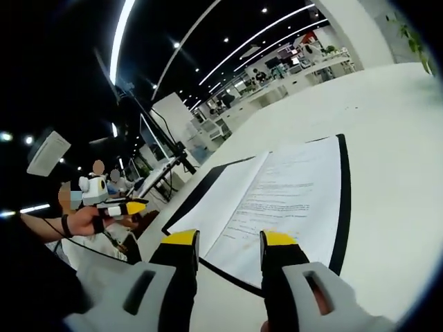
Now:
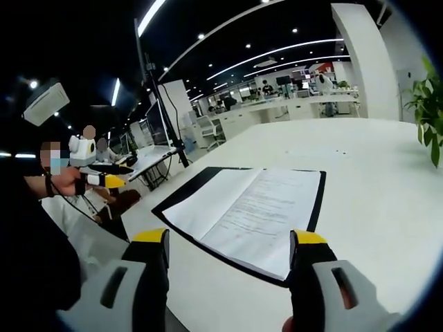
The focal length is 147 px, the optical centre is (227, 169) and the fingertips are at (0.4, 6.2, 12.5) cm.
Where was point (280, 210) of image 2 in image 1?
[297, 199]
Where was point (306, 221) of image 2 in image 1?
[336, 202]
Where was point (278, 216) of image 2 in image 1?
[295, 208]
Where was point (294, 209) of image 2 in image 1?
[314, 193]
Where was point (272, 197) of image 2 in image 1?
[283, 184]
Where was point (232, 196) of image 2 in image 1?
[238, 194]
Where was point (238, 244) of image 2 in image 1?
[247, 258]
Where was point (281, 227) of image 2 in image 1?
[301, 223]
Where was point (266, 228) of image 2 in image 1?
[281, 229]
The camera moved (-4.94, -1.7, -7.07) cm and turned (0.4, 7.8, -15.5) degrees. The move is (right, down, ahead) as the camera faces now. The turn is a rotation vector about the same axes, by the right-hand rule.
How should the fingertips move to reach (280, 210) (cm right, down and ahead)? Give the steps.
Match in image 1: (297, 199)
Lens distortion: small
Corrected for the turn = (297, 199) rotated by (-0.4, -7.8, 15.5) degrees = (264, 213)
Disparity in x = 264 - 280 = -16 px
Pixels from centre = 264 - 227 = 37 px
Depth = (focal length × move right - pixels from centre × move ahead) / disparity = (147 × (-4.94) - 37 × (-7.07)) / (-16) = (-726.18 - (-261.59)) / (-16) = -464.59 / (-16) = 29.0 cm
Right of the camera ≈ 11.4 cm
Down from the camera ≈ 8.8 cm
From the fingertips = (right, down, depth) - fingertips = (11.4, 8.8, 29.0) - (0.4, 6.2, 12.5) = (11.0, 2.6, 16.5) cm
Between the fingers? no
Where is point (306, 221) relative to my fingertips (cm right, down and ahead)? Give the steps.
Match in image 1: (336, 202)
Lens distortion: too large to triangulate
Depth by eye ≈ 23.3 cm
Right of the camera ≈ 14.8 cm
Down from the camera ≈ 9.8 cm
From the fingertips = (right, down, depth) - fingertips = (14.8, 9.8, 23.3) - (0.4, 6.2, 12.5) = (14.4, 3.6, 10.8) cm
Between the fingers? no
